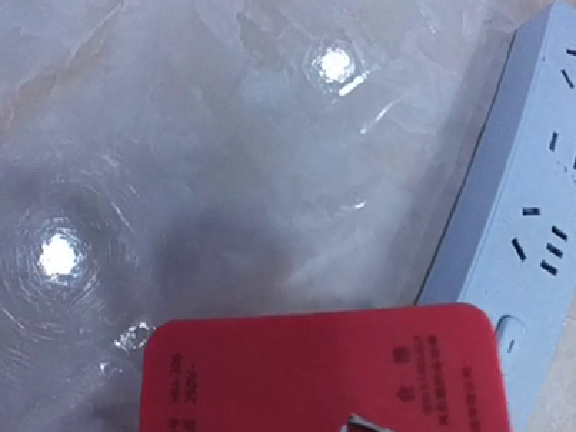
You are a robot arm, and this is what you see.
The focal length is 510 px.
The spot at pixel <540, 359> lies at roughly 141 mm from the camera.
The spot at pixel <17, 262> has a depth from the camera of 128 mm.
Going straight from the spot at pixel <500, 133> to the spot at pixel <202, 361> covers 128 mm.
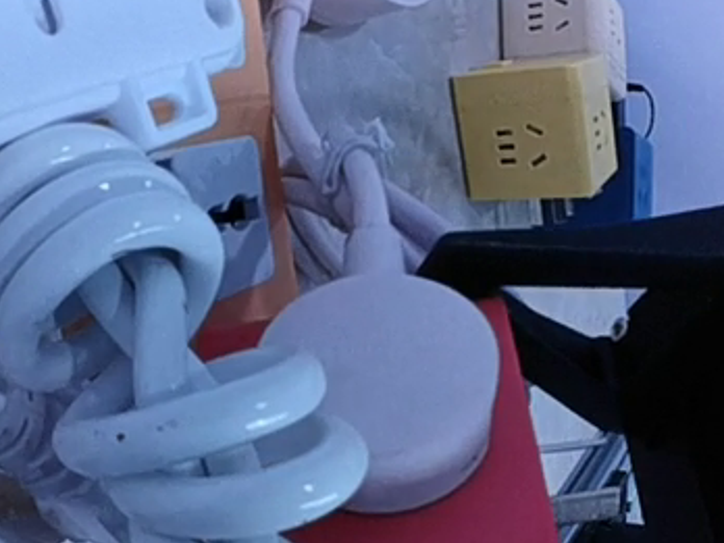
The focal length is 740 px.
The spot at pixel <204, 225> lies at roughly 90 mm from the camera.
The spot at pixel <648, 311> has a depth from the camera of 161 mm.
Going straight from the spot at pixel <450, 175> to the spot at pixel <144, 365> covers 254 mm.
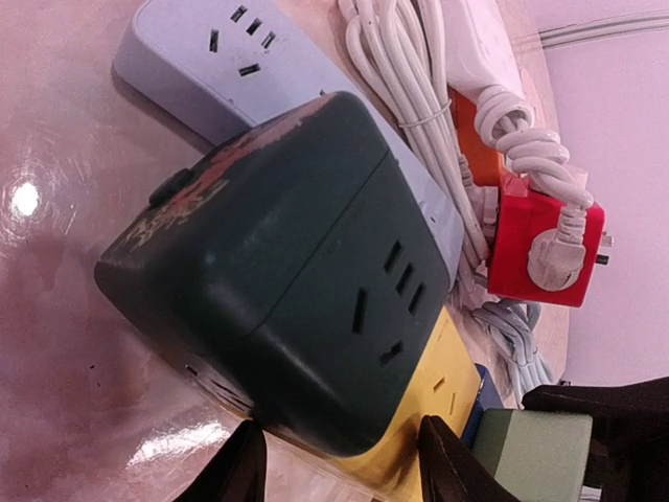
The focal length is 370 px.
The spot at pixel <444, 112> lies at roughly 180 mm from the camera.
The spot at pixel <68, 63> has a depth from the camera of 81 mm.
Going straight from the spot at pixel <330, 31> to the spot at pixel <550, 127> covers 511 mm.
